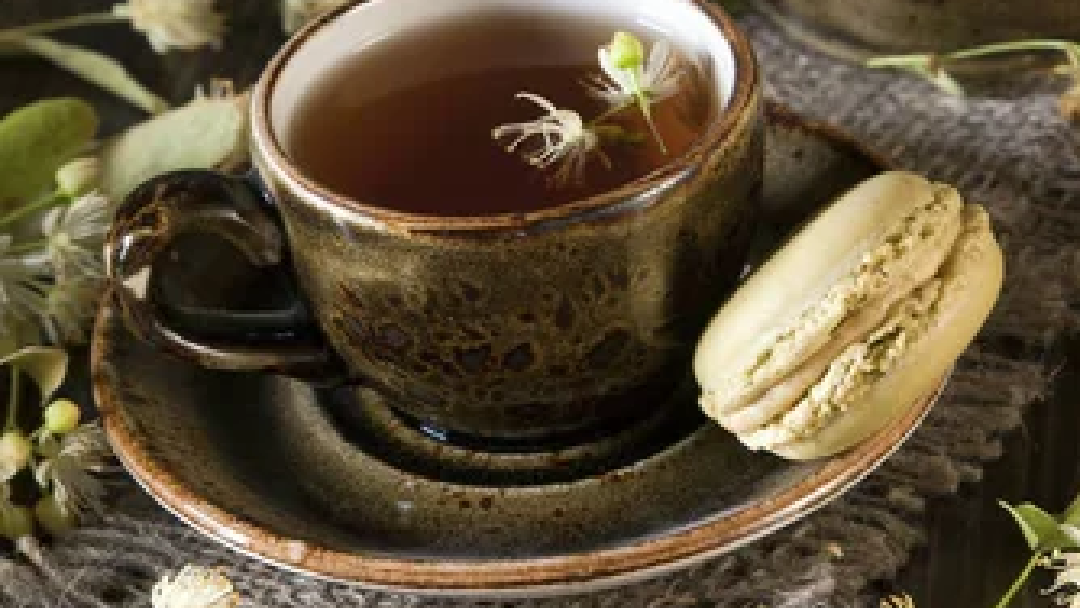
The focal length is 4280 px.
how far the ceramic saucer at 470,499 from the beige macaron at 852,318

56 mm

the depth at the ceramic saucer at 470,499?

566 mm

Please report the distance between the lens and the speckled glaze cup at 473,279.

551 mm

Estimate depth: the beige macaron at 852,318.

558 mm

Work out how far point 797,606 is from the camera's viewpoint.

559 mm

